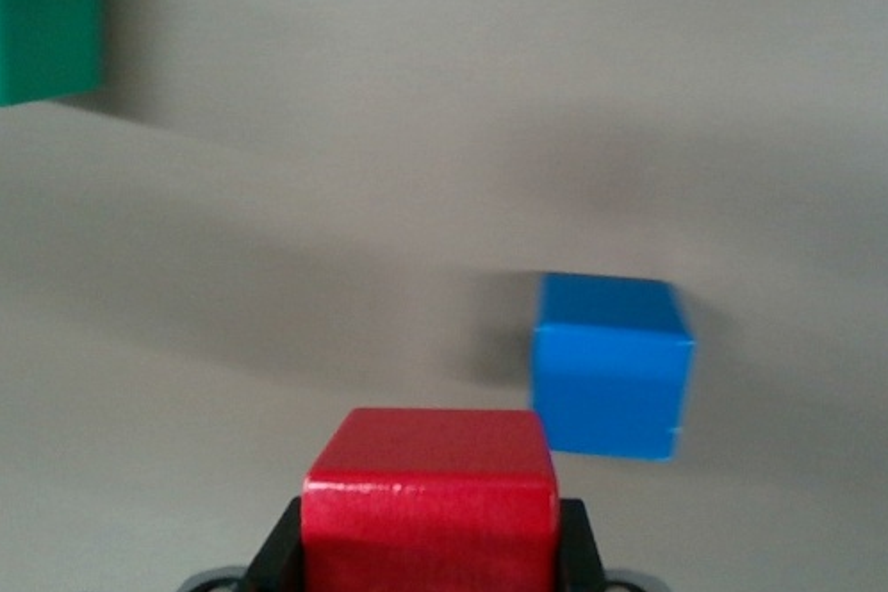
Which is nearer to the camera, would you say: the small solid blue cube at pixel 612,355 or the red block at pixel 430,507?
red block
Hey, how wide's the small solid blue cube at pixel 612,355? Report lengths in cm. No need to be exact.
5
